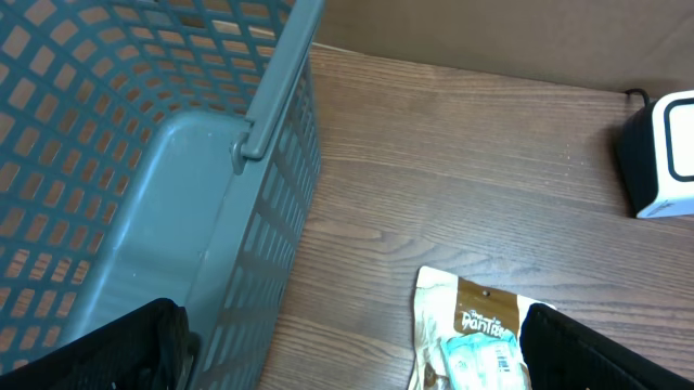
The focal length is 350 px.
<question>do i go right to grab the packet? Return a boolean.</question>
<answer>True</answer>
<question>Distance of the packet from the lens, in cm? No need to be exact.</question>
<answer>~37 centimeters.</answer>
